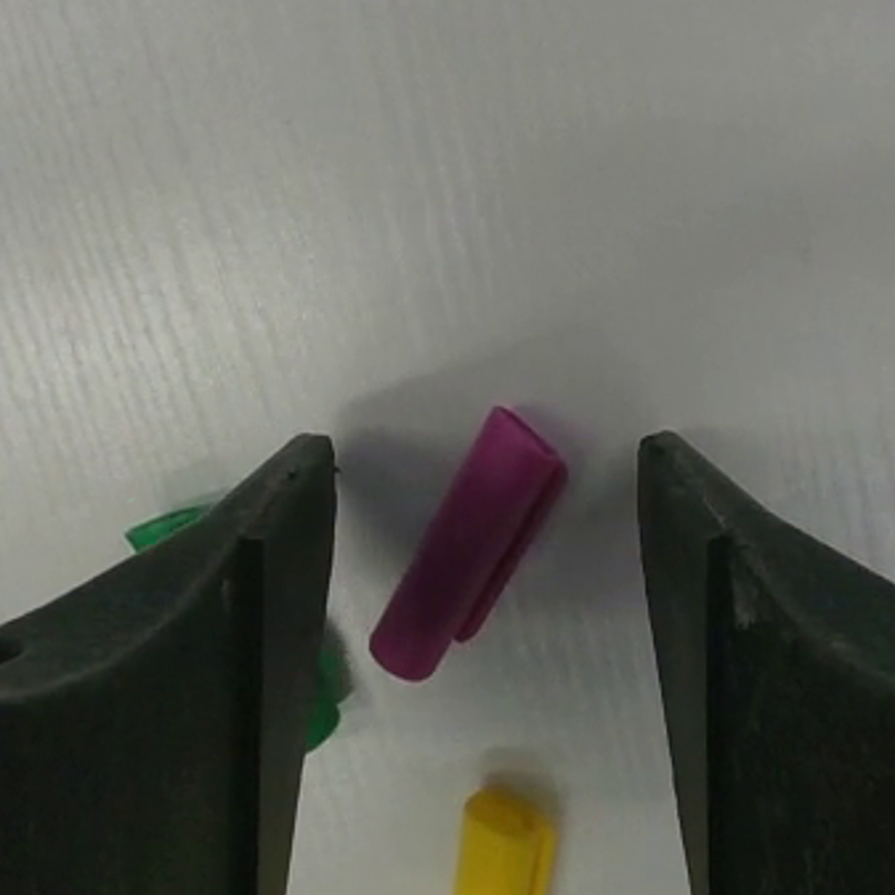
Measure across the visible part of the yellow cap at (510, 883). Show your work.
Real span ≈ 1.4 cm
Opposite edges: (459, 877), (546, 888)
Apparent span = √((546 − 459)² + (888 − 877)²) = 88 px
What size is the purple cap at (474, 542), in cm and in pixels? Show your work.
Real span ≈ 4.1 cm
Opposite edges: (402, 676), (535, 433)
Apparent span = √((535 − 402)² + (676 − 433)²) = 277 px
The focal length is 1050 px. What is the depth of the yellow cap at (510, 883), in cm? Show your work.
Distance from the camera = focal length × real span / apparent span = 1050 × 1.4 / 88 = 16.7 cm
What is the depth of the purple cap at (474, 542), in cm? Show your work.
Distance from the camera = focal length × real span / apparent span = 1050 × 4.1 / 277 = 15.5 cm
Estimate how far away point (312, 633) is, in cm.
12.8
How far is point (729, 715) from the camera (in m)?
0.092
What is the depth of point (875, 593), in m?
0.088
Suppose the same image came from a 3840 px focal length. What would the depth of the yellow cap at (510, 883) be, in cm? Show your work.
Distance from the camera = focal length × real span / apparent span = 3840 × 1.4 / 88 = 61.1 cm
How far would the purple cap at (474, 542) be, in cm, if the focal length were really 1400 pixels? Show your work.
Distance from the camera = focal length × real span / apparent span = 1400 × 4.1 / 277 = 20.7 cm
